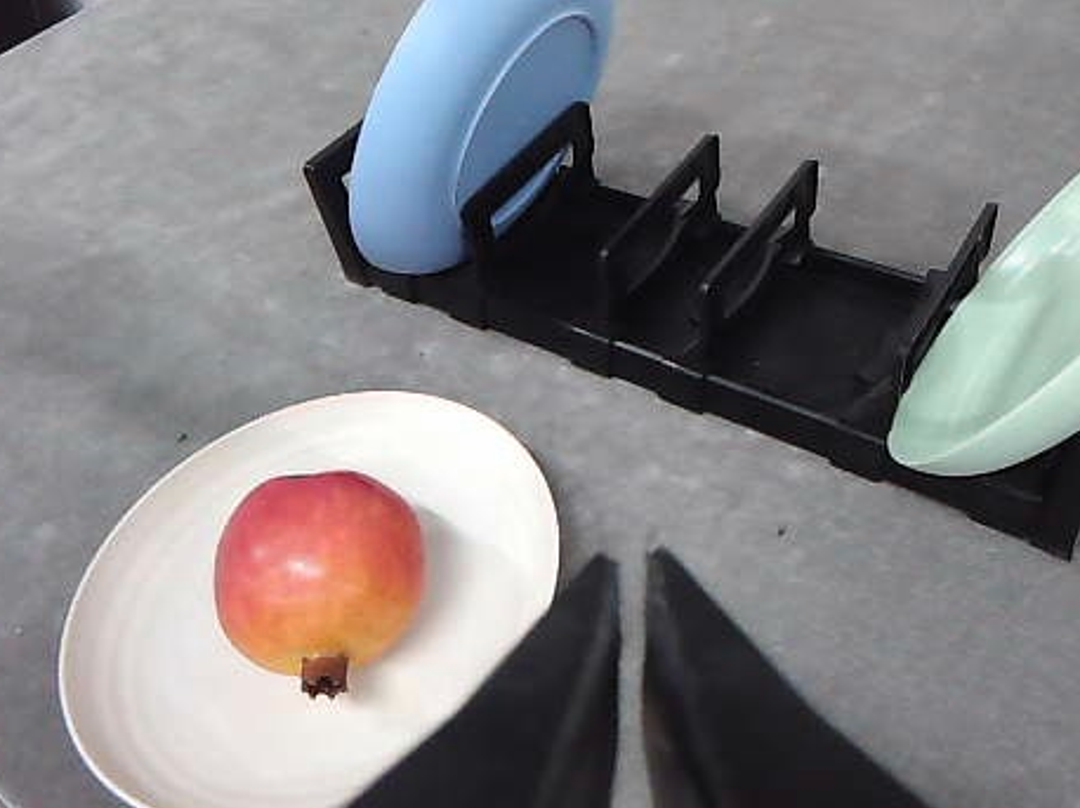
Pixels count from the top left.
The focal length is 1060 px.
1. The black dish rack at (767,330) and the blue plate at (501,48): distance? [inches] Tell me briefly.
About 7.3 inches, straight-line.
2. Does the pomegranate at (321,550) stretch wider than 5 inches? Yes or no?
no
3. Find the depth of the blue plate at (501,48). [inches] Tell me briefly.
Roughly 18.3 inches.
